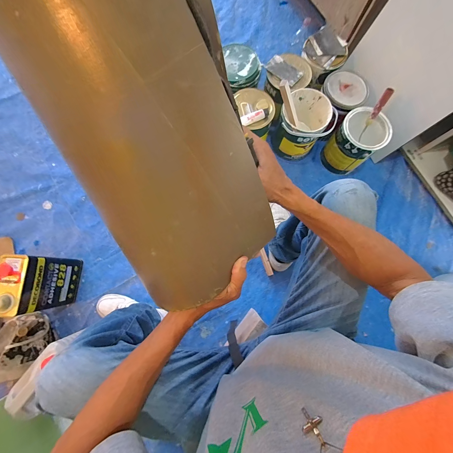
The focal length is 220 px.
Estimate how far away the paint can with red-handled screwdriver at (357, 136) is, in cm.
80.9
